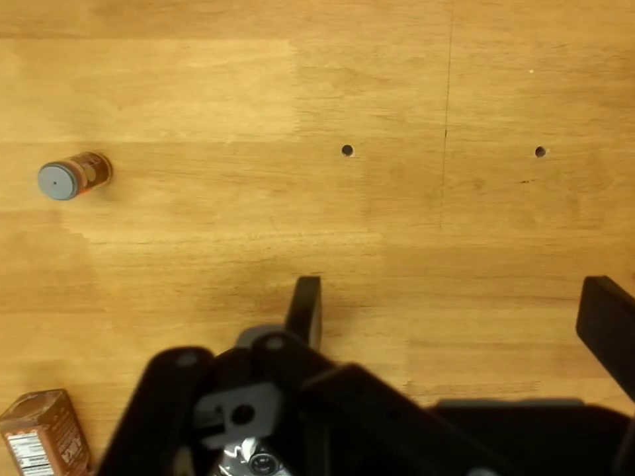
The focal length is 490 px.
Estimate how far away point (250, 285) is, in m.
0.436
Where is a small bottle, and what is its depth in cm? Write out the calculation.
Location: (76, 176)
Edges: (39, 187), (111, 165)
Size in the image = sqrt((111 - 39)^2 + (187 - 165)^2) = 75 px
True size: about 5.7 cm
Distance = focal length * true size / size in the image = 490 * 5.7 / 75 = 37.2 cm
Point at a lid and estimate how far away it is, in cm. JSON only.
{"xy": [244, 456], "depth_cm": 39.9}
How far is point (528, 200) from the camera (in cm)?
41.6
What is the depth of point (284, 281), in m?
0.435
